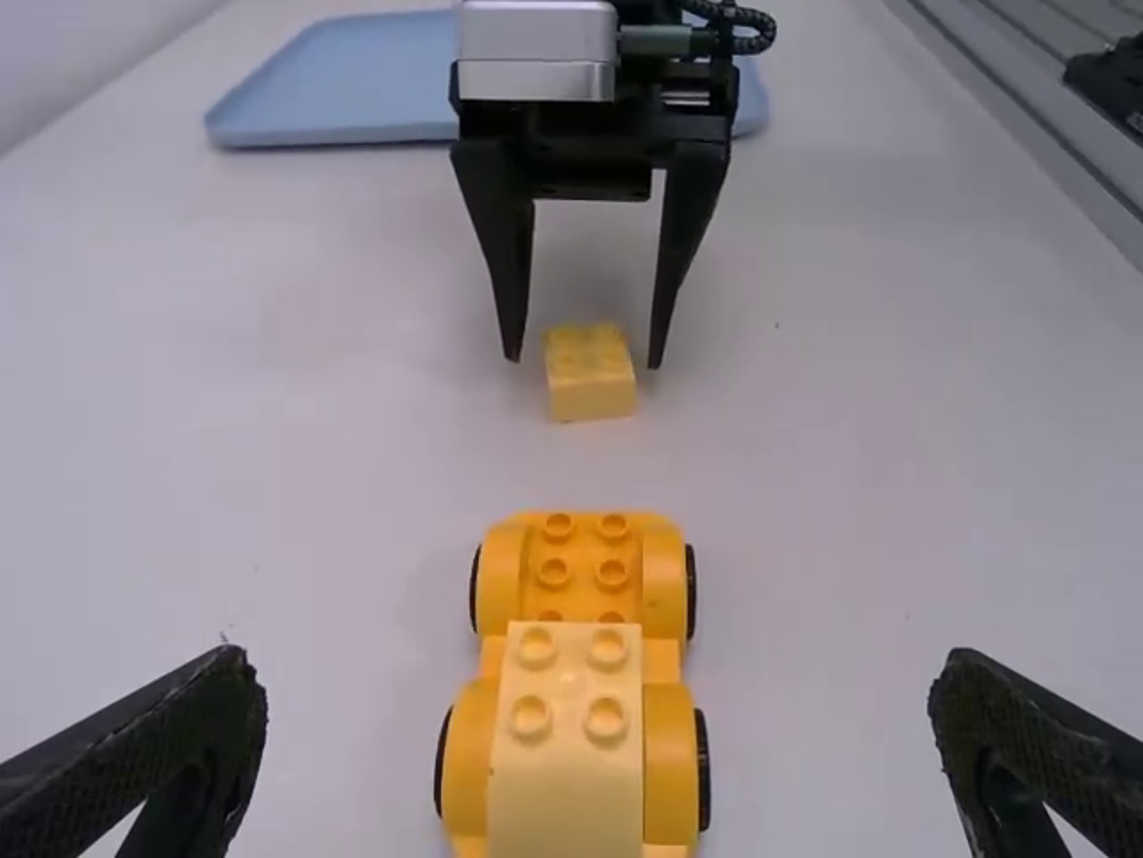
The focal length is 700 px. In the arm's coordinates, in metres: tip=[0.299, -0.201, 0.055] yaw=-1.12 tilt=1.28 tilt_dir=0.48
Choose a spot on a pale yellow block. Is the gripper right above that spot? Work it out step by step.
Pale yellow block: pixel (568, 733)
Going straight down, the gripper lands at: (622, 837)
Error right in the image ≈ -0.010 m
Error up in the image ≈ 0.018 m
Image right, in the arm's axes = (cos(yaw), sin(yaw)) = (cos(-1.12), sin(-1.12)) = (0.436, -0.900)
Image up, in the arm's axes = (-sin(yaw), cos(yaw)) = (0.900, 0.436)
Move = error right × image right + error up × image up = -0.010 × (0.436, -0.900) + 0.018 × (0.900, 0.436) = (0.012, 0.017) m
Target = tip + move = (0.299, -0.201) + (0.012, 0.017) = (0.311, -0.184) m
Length of the move = √(0.012² + 0.017²) = 0.021 m
Lined up (within 0.02 m)? 0.021 ≥ 0.02, so no
